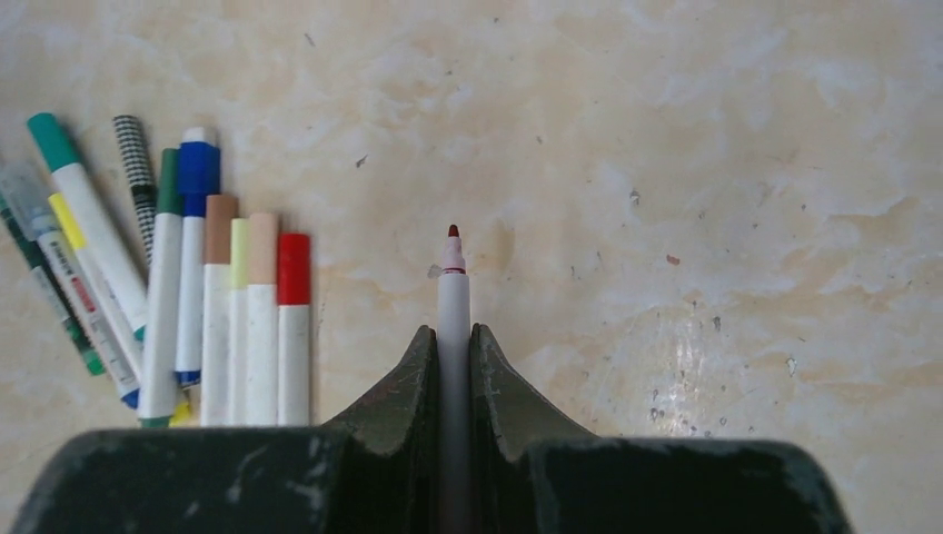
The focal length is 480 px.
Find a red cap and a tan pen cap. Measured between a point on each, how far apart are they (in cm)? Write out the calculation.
Red cap: pixel (293, 241), depth ≈ 20.3 cm
Tan pen cap: pixel (220, 203), depth ≈ 21.0 cm
Difference across the image ≈ 3.9 cm
Depth difference = 21.0 − 20.3 = 0.7 cm
Distance = √(difference across the image² + depth difference²) = √(3.9² + 0.7²) = 4.0 cm
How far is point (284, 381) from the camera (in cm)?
20.0
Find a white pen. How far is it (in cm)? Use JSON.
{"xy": [453, 330], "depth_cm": 12.9}
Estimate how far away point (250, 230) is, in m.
0.207
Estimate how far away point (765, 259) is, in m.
0.178
